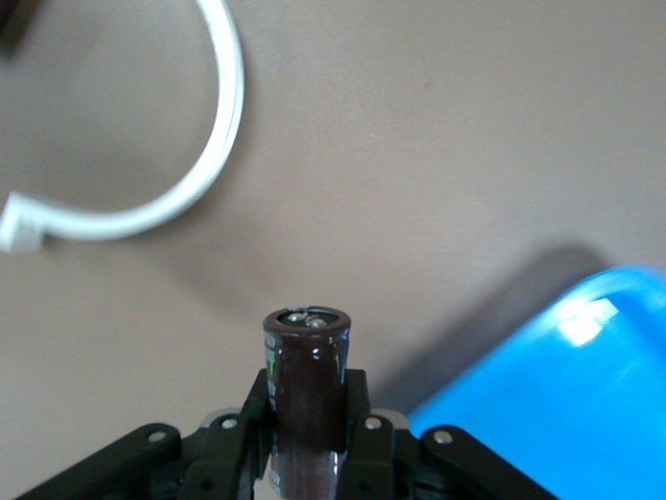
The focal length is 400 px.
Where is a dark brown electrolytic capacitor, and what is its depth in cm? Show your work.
Pixel: (306, 338)
Edge pixels: (271, 403), (344, 403)
Size in the image = 344 - 271 = 73 px
Physical size ≈ 2.3 cm
Distance from the camera = focal length · physical size / size in the image = 400 · 2.3 / 73 = 12.6 cm
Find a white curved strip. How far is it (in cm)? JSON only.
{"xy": [28, 218], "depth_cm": 21.3}
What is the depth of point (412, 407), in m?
0.266
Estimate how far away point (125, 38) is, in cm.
21.2
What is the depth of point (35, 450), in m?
0.268
